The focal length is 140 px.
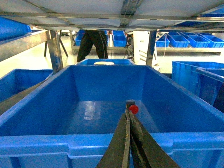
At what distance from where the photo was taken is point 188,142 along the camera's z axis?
0.17 m

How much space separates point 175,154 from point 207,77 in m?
0.48

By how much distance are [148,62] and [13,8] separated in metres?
0.79

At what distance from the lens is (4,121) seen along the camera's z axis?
0.20 m

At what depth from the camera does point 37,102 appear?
0.29 m

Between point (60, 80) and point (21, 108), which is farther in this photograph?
point (60, 80)

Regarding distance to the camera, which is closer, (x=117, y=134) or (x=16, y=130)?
(x=117, y=134)

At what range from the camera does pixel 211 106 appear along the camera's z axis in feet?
0.83

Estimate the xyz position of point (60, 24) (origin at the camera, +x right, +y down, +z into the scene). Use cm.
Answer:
(-25.5, -28.9, 64.8)

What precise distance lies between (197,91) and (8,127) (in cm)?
68.0

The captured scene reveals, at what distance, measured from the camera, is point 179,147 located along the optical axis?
0.17 meters

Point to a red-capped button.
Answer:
(133,109)

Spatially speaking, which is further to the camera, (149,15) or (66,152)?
(149,15)

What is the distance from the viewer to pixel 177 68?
0.96m

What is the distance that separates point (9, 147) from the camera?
15.5cm

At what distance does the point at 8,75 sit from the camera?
1.05 m

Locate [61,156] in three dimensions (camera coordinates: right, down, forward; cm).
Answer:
(-6.3, 8.2, 16.5)

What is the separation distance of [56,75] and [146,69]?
14.27 inches
